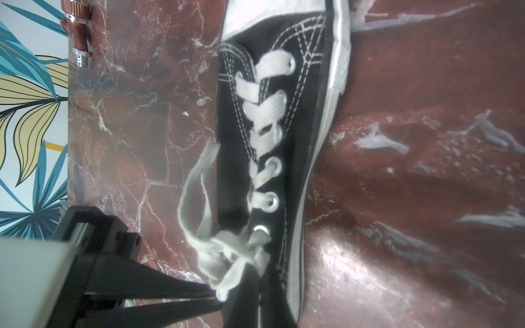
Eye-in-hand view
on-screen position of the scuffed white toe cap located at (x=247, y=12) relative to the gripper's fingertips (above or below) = above
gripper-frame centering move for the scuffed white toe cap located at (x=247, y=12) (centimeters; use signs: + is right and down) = -1, -11
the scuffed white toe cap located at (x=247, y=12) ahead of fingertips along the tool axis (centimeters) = 6
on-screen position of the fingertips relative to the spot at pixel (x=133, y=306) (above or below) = above
